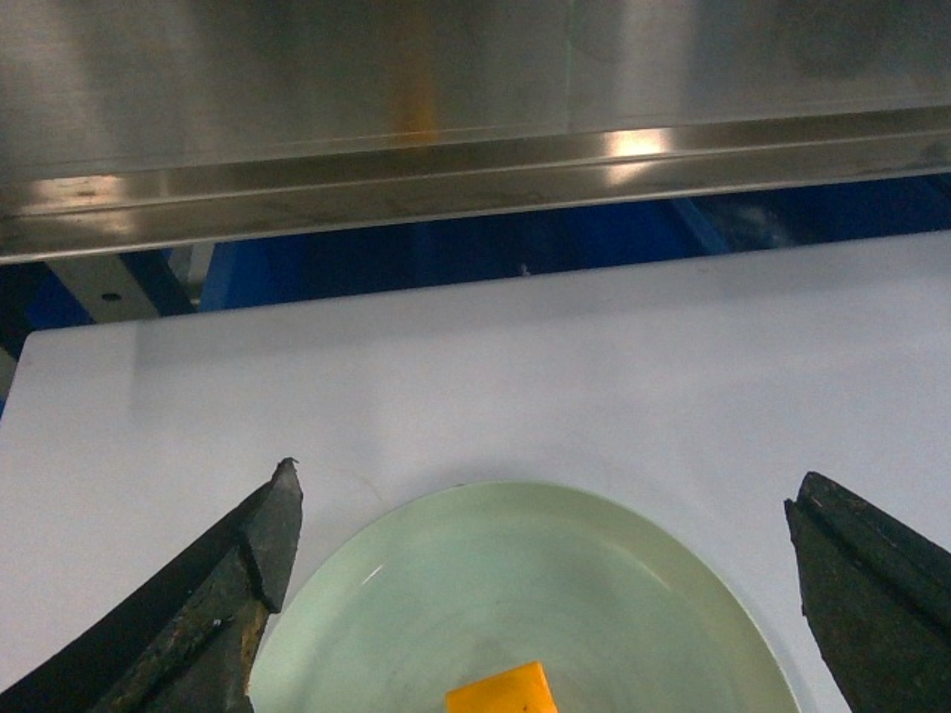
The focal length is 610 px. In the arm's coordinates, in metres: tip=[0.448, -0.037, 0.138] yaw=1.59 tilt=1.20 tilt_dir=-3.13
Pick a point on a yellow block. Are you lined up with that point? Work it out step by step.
Yellow block: pixel (520, 689)
Spot straight below the gripper: (514, 677)
Gap right in the image: about 0.000 m
Gap up in the image: about -0.011 m
Image right, in the arm's axes = (cos(yaw), sin(yaw)) = (cos(1.59), sin(1.59)) = (-0.019, 1.000)
Image up, in the arm's axes = (-sin(yaw), cos(yaw)) = (-1.000, -0.019)
Move = gap right * image right + gap up * image up = 0.000 * (-0.019, 1.000) + (-0.011) * (-1.000, -0.019) = (0.011, 0.000) m
New position = tip + move = (0.448, -0.037) + (0.011, 0.000) = (0.459, -0.037) m
Distance to move = sqrt(0.011^2 + 0.000^2) = 0.011 m
Lined up (within 0.02 m)? 0.011 < 0.02, so yes
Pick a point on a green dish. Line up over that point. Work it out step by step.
Green dish: pixel (480, 580)
Spot straight below the gripper: (514, 677)
Gap right in the image: about -0.011 m
Gap up in the image: about 0.032 m
Image right, in the arm's axes = (cos(yaw), sin(yaw)) = (cos(1.59), sin(1.59)) = (-0.019, 1.000)
Image up, in the arm's axes = (-sin(yaw), cos(yaw)) = (-1.000, -0.019)
Move = gap right * image right + gap up * image up = -0.011 * (-0.019, 1.000) + 0.032 * (-1.000, -0.019) = (-0.032, -0.012) m
New position = tip + move = (0.448, -0.037) + (-0.032, -0.012) = (0.416, -0.049) m
Distance to move = sqrt((-0.032)^2 + (-0.012)^2) = 0.034 m
Already lined up (within 0.02 m)? 0.034 >= 0.02, so no
